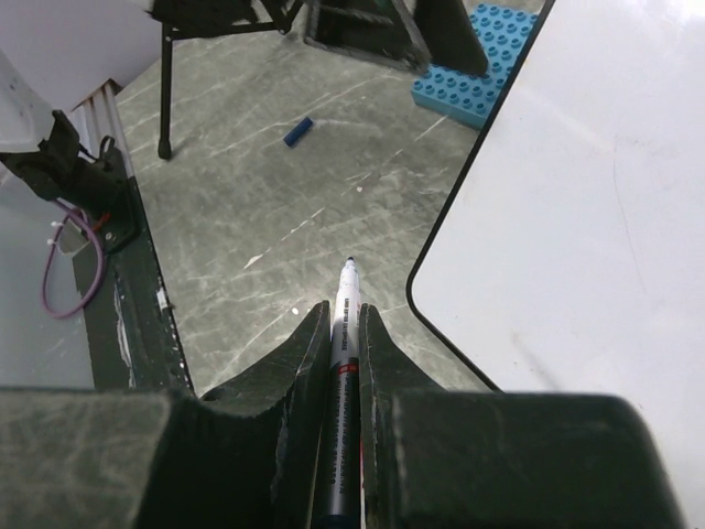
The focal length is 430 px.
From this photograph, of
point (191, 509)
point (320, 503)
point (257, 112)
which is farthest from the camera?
point (257, 112)

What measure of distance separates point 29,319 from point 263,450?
70.0cm

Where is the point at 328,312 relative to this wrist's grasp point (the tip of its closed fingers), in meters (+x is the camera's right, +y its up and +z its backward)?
(-0.005, 0.002, 0.011)

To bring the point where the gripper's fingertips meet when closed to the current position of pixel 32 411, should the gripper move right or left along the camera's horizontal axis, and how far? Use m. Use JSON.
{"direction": "left", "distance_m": 0.021}

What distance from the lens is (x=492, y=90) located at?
41.1 cm

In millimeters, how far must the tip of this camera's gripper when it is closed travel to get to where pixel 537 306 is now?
175

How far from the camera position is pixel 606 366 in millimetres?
250

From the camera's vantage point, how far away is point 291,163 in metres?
0.513

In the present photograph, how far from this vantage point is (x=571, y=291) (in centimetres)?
26.1

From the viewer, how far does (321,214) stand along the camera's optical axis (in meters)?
0.464

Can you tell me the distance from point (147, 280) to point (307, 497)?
509 millimetres

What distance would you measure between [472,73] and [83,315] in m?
0.534

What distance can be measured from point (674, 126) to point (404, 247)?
0.759ft

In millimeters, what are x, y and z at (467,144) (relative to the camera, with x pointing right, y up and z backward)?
(105, 115, -425)

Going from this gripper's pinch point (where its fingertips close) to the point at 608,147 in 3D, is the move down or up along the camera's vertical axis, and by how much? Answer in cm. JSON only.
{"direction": "up", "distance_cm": 8.3}

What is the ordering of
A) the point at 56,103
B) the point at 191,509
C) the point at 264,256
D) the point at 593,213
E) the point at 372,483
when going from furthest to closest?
the point at 56,103 > the point at 264,256 > the point at 593,213 > the point at 372,483 > the point at 191,509

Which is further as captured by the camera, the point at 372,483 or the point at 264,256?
the point at 264,256

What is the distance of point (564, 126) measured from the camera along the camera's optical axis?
0.838 feet

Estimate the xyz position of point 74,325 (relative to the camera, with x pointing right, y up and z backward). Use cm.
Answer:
(-36.5, -8.1, -54.6)

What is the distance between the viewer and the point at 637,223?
23.2 centimetres

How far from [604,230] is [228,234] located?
39.4cm

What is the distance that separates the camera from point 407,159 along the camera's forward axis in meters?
0.447

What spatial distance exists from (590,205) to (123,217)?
0.566 m

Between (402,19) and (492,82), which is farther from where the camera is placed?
(492,82)

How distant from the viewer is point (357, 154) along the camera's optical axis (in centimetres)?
47.7

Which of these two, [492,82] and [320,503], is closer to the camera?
[320,503]

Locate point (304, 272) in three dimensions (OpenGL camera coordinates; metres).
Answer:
(-0.057, -0.011, -0.441)
